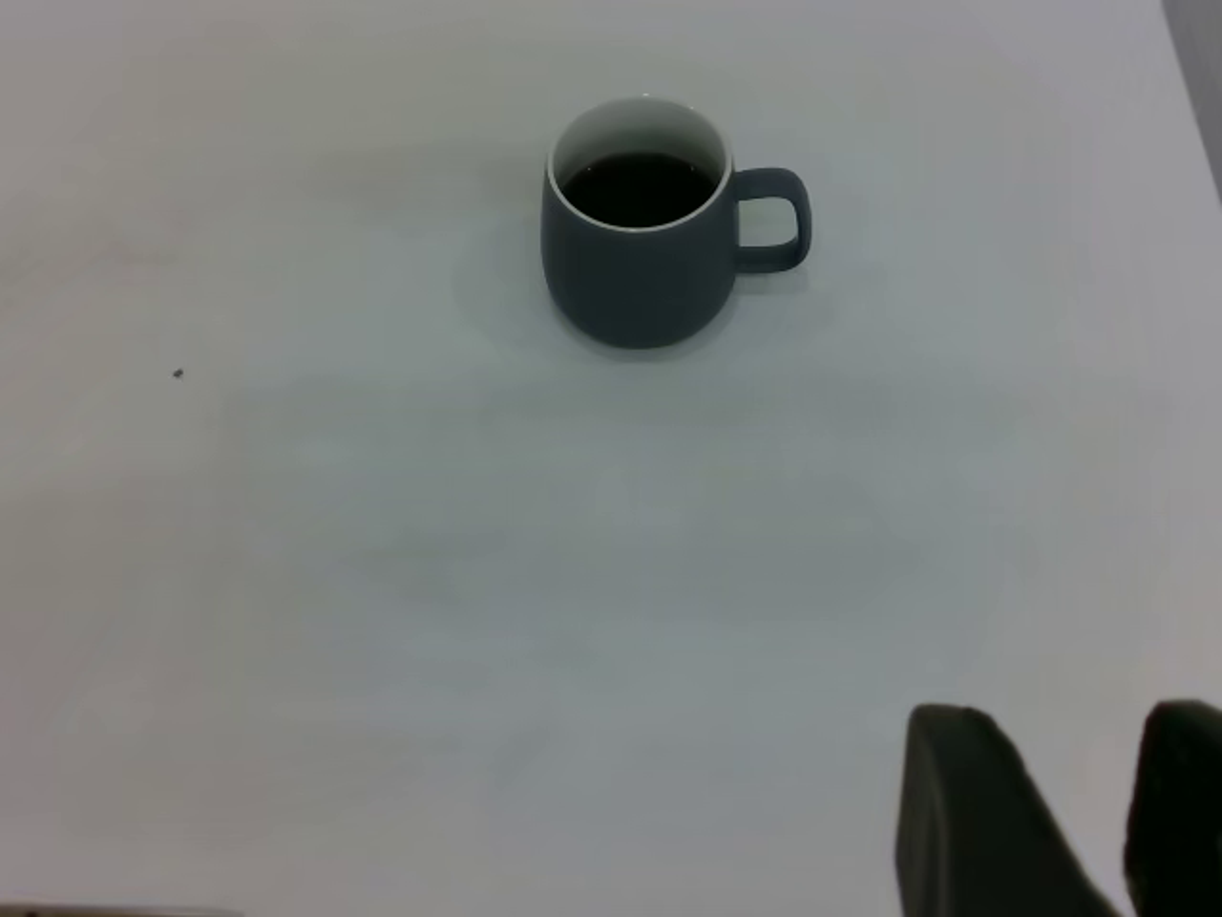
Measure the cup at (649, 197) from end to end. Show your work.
True span ≈ 10.9 cm
Opposite edges: (592, 110), (721, 307)
Apparent span = sqrt((721 - 592)^2 + (307 - 110)^2) = 235 px
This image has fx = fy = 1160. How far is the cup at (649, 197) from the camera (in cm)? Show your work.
Depth = focal length * true span / apparent span = 1160 * 10.9 / 235 = 53.8 cm
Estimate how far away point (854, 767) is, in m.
0.463
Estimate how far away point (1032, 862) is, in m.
0.093
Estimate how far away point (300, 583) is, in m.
0.502
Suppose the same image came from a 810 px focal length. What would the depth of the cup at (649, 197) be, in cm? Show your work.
Depth = focal length * true span / apparent span = 810 * 10.9 / 235 = 37.6 cm
